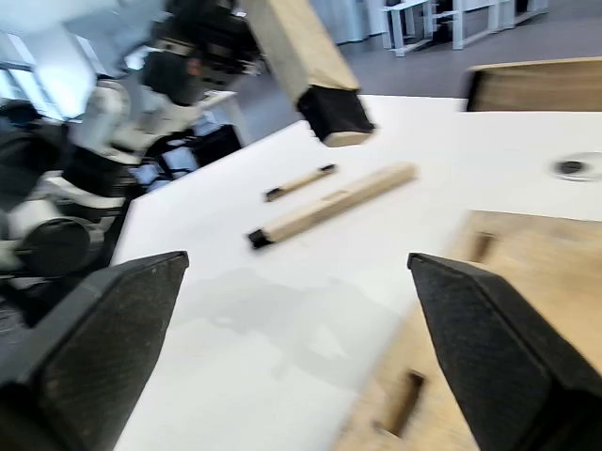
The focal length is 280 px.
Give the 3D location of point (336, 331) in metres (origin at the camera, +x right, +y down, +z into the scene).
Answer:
(0.031, 0.075, 0.238)

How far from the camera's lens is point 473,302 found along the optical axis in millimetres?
66

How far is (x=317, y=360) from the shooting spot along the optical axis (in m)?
0.22

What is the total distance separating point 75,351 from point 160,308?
30mm

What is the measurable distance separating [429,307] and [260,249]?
0.30 meters

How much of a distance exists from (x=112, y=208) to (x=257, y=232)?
173 mm

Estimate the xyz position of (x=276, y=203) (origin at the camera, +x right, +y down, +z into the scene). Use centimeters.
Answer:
(-3.9, -6.3, 47.0)

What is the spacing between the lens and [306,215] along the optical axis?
36.5 cm

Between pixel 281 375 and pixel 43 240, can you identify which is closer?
pixel 281 375

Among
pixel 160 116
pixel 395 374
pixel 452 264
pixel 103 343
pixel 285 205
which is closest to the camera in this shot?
pixel 103 343

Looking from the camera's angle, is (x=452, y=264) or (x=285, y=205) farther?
(x=285, y=205)

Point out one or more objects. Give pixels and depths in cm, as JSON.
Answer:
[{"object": "thinner stick", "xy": [296, 181], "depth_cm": 49.0}]

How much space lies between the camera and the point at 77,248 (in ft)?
1.04

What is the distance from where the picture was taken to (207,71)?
0.823 feet

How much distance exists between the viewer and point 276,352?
0.791 ft

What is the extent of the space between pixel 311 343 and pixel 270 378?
0.04 meters

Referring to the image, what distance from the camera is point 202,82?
257mm

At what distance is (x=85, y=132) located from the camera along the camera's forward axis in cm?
29.3
